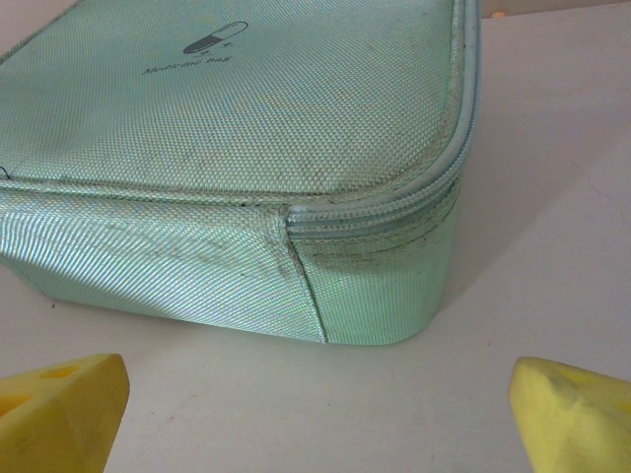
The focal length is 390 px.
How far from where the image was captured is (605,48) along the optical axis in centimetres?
28.6

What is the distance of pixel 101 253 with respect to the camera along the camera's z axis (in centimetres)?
15.0

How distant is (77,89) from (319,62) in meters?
0.122

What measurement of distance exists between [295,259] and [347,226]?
0.074 feet

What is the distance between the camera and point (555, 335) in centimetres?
16.0

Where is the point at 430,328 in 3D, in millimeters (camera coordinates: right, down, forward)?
(52, 41, 170)

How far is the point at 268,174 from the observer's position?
0.121 m

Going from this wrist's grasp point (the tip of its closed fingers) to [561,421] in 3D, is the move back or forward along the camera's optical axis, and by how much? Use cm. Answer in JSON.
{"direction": "back", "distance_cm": 1.8}

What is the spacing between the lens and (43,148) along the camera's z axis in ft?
0.506

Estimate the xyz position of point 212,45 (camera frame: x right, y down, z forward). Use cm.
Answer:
(-5.0, -9.5, 19.3)

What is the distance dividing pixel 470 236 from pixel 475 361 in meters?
0.066

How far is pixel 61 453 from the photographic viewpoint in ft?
0.238

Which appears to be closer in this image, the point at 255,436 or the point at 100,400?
the point at 100,400

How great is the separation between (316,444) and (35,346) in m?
0.156

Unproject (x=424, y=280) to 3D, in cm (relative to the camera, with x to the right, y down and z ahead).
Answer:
(4.0, 1.6, 13.8)

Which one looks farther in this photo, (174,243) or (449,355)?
(449,355)

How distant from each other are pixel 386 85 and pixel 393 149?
0.034 metres

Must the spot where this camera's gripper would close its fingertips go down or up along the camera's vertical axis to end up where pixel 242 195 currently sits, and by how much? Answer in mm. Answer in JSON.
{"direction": "up", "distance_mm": 46}

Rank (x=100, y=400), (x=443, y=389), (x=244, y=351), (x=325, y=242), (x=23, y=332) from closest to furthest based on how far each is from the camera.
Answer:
(x=100, y=400)
(x=325, y=242)
(x=443, y=389)
(x=244, y=351)
(x=23, y=332)

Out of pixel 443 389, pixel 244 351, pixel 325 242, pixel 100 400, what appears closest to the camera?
pixel 100 400

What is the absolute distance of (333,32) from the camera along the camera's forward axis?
0.568ft

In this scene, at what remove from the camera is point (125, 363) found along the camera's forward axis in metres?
0.184

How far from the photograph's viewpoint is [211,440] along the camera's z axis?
0.512 ft

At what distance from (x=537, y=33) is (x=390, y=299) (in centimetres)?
30.6

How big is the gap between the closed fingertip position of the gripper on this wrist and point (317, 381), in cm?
7.6

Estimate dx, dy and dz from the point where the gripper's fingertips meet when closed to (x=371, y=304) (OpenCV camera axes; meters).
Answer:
(0.019, -0.009, 0.045)
